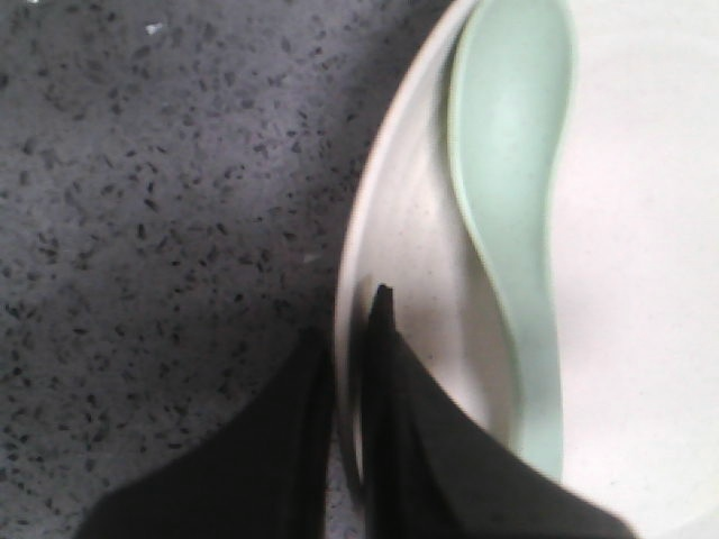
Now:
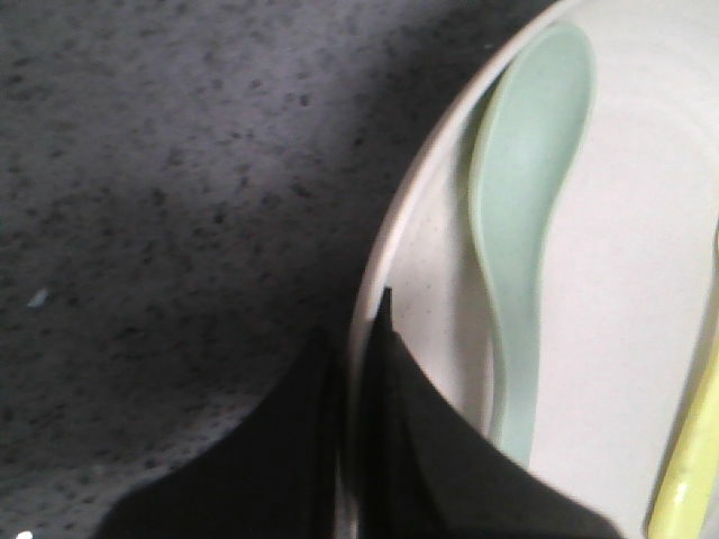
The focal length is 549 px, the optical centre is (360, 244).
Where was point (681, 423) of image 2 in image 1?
out of view
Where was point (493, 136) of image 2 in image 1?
moved
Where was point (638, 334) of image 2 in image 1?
out of view
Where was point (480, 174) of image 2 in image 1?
moved
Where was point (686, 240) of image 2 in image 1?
out of view
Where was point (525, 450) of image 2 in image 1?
out of view
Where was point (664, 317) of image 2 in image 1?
out of view
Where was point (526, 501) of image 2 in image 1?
on the gripper
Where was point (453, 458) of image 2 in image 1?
on the gripper
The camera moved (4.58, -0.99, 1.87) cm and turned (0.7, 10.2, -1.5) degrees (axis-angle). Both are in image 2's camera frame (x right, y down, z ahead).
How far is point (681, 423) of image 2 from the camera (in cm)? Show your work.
In image 1: out of view, so can't triangulate
Depth by eye: about 22.6 cm
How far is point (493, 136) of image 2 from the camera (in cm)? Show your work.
In image 1: it moved, so can't triangulate
Depth by eye: about 14.9 cm
